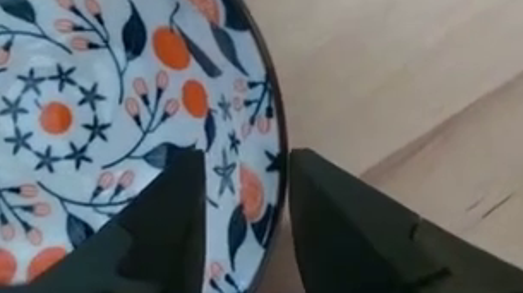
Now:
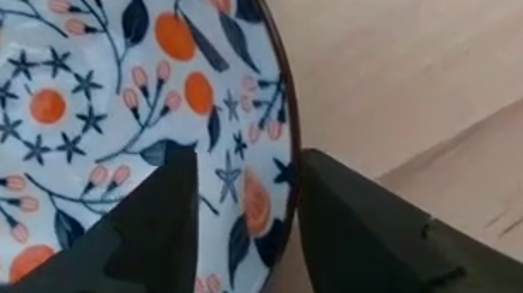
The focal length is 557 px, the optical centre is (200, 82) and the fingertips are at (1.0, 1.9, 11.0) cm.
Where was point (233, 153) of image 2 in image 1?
[228, 150]
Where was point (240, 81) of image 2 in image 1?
[232, 84]
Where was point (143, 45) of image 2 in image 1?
[142, 57]
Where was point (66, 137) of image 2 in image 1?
[73, 146]
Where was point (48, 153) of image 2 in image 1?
[58, 162]
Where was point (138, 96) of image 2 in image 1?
[139, 105]
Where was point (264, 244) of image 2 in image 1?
[260, 227]
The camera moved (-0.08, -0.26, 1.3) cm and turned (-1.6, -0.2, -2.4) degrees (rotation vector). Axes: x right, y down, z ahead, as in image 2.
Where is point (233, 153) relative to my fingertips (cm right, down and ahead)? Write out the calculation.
Same point in image 1: (228, 150)
Lens distortion: small
Without the rotation = (228, 150) rotated by (1.6, 0.2, 2.4) degrees = (227, 135)
Disparity in y = 135 - 153 = -18 px
Pixels from centre = 135 - 82 = 53 px
Depth = (focal length * move down - pixels from centre * move ahead) / disparity = (557 * (-0.26) - 53 * 1.3) / (-18) = (-144.82 - 68.9) / (-18) = -213.72 / (-18) = 11.9 cm
Right of the camera = (x - centre x) * depth / focal length = (233 - 200) * 11.9 / 557 = 0.7 cm
Down from the camera = (y - centre y) * depth / focal length = (153 - 82) * 11.9 / 557 = 1.5 cm
From the fingertips = (right, down, depth) - fingertips = (0.7, 1.5, 11.9) - (1.0, 1.9, 11.0) = (-0.3, -0.4, 0.9) cm
Between the fingers? maybe
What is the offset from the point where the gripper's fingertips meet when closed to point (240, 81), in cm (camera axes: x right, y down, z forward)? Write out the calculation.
Same point in image 1: (232, 84)
Lens distortion: small
Without the rotation = (232, 84) rotated by (1.6, 0.2, 2.4) degrees = (234, 70)
Disparity in y = 70 - 81 = -11 px
Pixels from centre = 70 - 82 = -12 px
Depth = (focal length * move down - pixels from centre * move ahead) / disparity = (557 * (-0.26) - (-12) * 1.3) / (-11) = (-144.82 - (-15.6)) / (-11) = -129.22 / (-11) = 11.7 cm
Right of the camera = (x - centre x) * depth / focal length = (240 - 200) * 11.7 / 557 = 0.8 cm
Down from the camera = (y - centre y) * depth / focal length = (81 - 82) * 11.7 / 557 = 0.0 cm
From the fingertips = (right, down, depth) - fingertips = (0.8, 0.0, 11.7) - (1.0, 1.9, 11.0) = (-0.2, -1.9, 0.7) cm
Between the fingers? maybe
